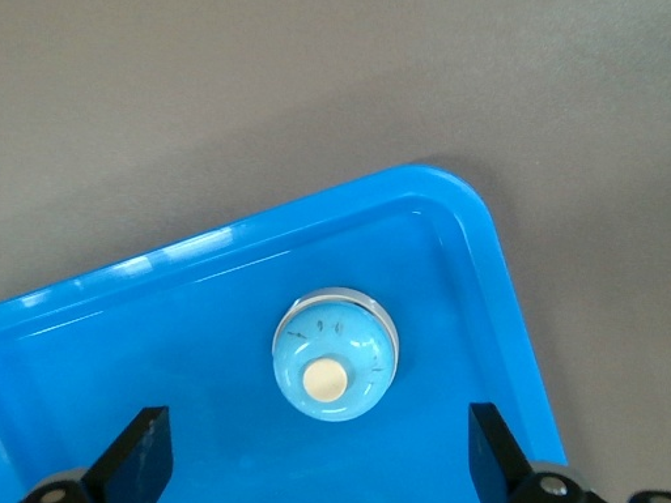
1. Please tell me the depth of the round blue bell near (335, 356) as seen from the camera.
23.0 centimeters
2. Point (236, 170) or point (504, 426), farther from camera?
point (236, 170)
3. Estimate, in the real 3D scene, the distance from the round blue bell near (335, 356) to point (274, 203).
8.5 centimeters
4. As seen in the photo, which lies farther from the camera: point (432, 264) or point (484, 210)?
point (432, 264)
